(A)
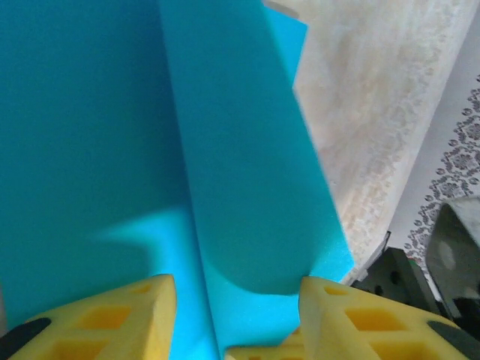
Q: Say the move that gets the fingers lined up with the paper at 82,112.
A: Aligning the claw with the paper at 82,112 in the gripper frame takes 1.3 inches left and 2.3 inches up.
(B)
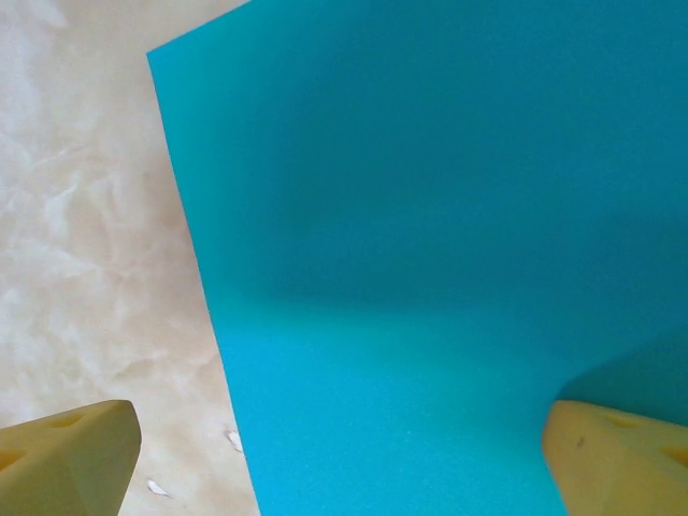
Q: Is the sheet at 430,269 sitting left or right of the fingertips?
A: Relative to my fingers, the sheet at 430,269 is on my right.
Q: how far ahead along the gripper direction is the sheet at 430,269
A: Counting only the direction the gripper points, the sheet at 430,269 is ahead of the jaw tips by 0.7 inches.
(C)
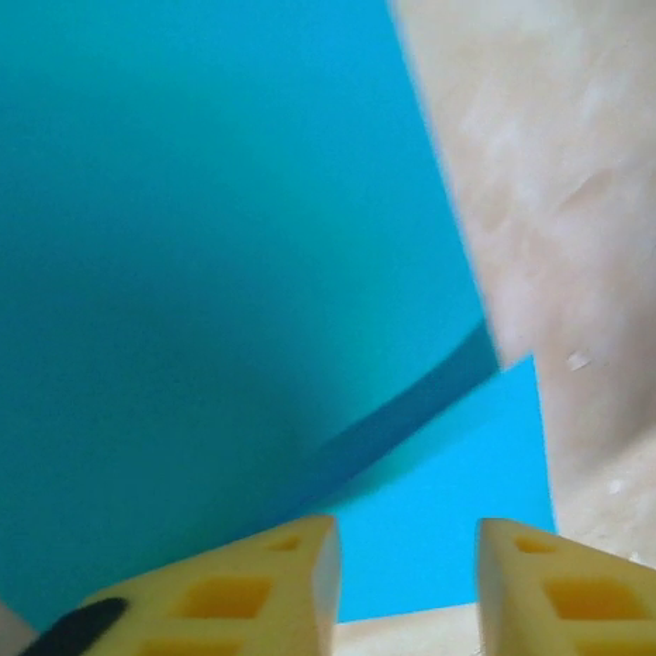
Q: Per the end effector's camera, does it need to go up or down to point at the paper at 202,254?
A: From the wrist cam's viewpoint, getting the tool on the paper at 202,254 means going up.
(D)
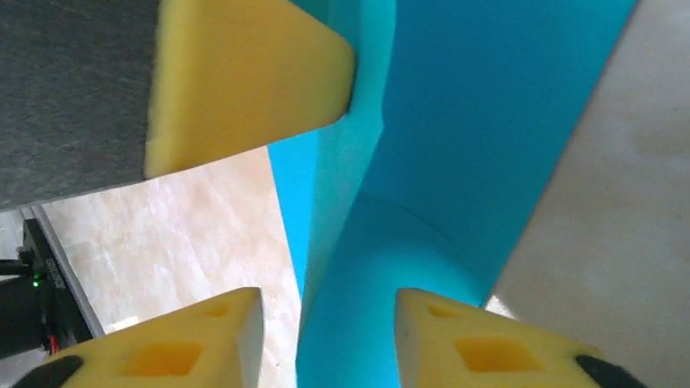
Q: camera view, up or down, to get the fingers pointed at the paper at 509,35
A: Pointing the TCP at the paper at 509,35 means moving it in the image up.
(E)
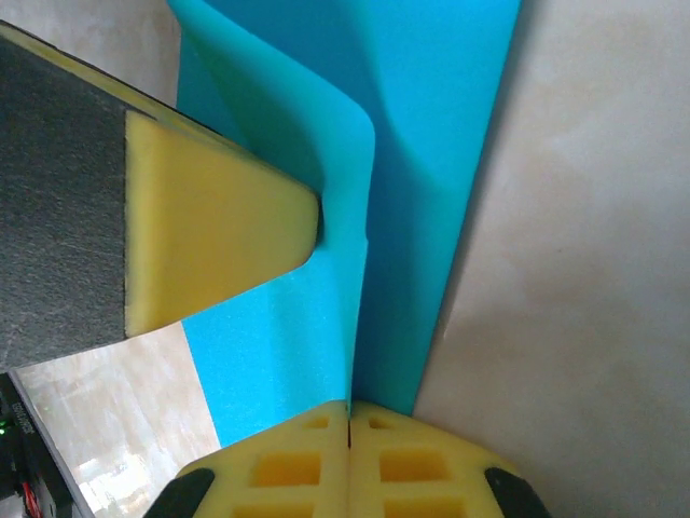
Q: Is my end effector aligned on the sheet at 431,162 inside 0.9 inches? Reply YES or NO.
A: NO
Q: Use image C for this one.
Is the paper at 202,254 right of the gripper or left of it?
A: Relative to the end effector, the paper at 202,254 falls on the left.
